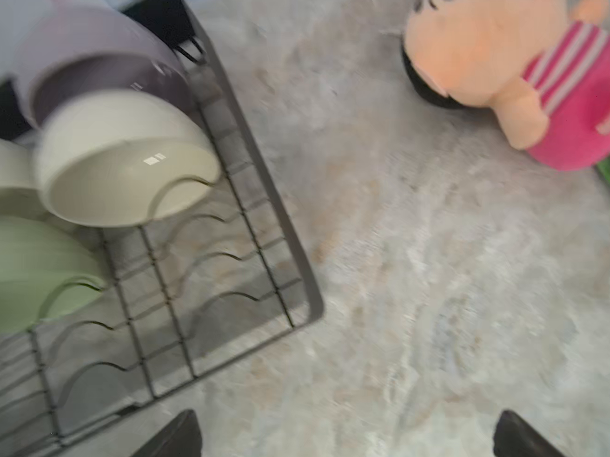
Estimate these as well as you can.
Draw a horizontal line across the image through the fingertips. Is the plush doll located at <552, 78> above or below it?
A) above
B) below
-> A
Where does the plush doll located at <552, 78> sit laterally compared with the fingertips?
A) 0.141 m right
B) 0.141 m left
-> A
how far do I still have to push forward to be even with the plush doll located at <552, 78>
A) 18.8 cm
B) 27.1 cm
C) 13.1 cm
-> A
